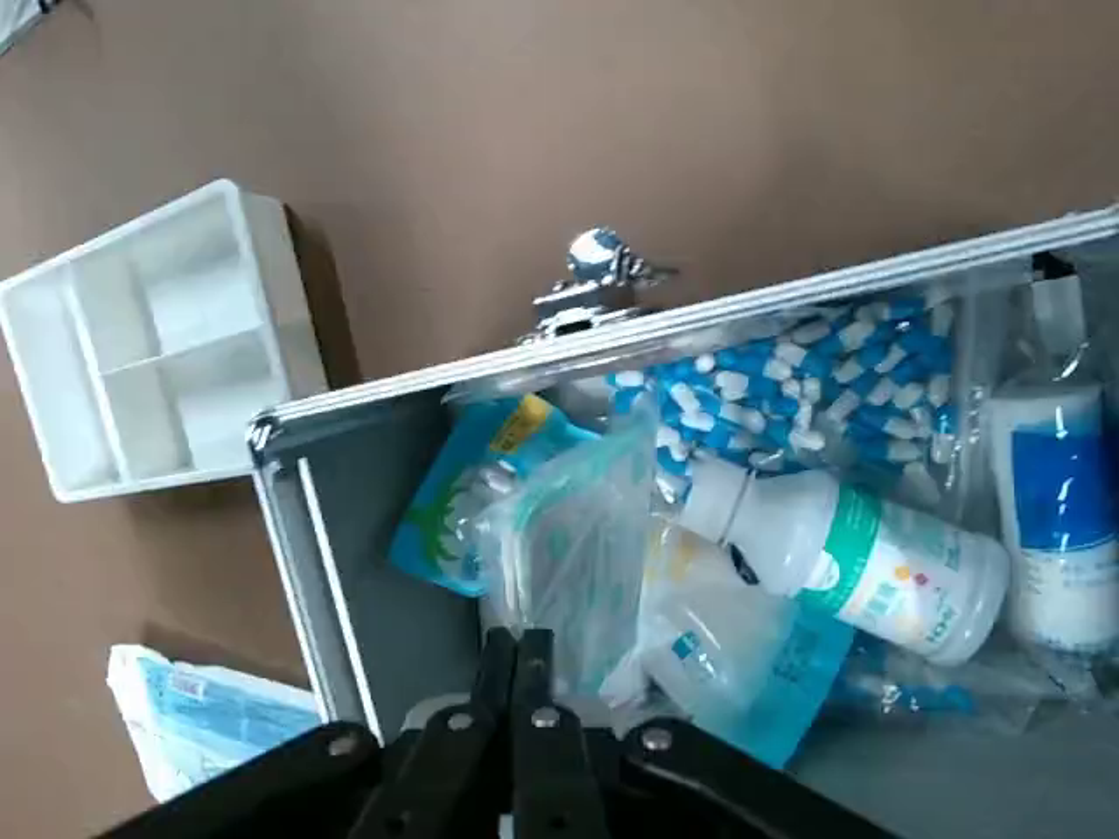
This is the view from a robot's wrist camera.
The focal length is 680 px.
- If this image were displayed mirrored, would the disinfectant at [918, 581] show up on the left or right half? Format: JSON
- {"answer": "left"}
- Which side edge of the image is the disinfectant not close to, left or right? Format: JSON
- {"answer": "left"}
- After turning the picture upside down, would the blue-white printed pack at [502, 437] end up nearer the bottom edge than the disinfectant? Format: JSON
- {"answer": "yes"}
